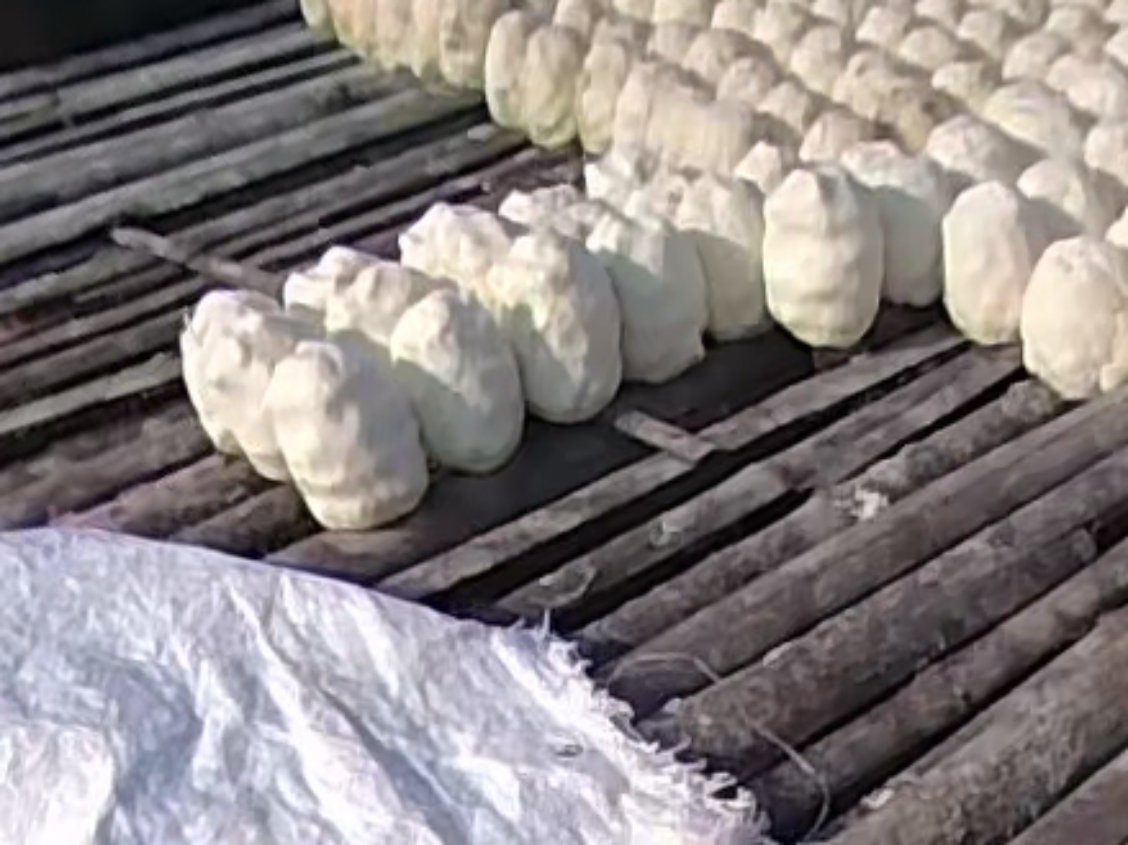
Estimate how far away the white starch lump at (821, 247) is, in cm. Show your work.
Edges: (823, 166), (821, 349)
Physical size ~ 12.5 cm
Size in the image = sqrt((823 - 821)**2 + (349 - 166)**2) = 183 px
Focal length ~ 1480 px
Depth = focal length * physical size / size in the image = 1480 * 12.5 / 183 = 101.1 cm
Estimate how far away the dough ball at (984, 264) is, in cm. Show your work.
Edges: (990, 181), (990, 346)
Physical size ~ 11.5 cm
Size in the image = 346 - 181 = 165 px
Depth = focal length * physical size / size in the image = 1480 * 11.5 / 165 = 103.2 cm
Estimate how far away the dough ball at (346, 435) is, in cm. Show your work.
Edges: (307, 341), (382, 526)
Physical size ~ 12.3 cm
Size in the image = sqrt((382 - 307)**2 + (526 - 341)**2) = 200 px
Depth = focal length * physical size / size in the image = 1480 * 12.3 / 200 = 91.0 cm
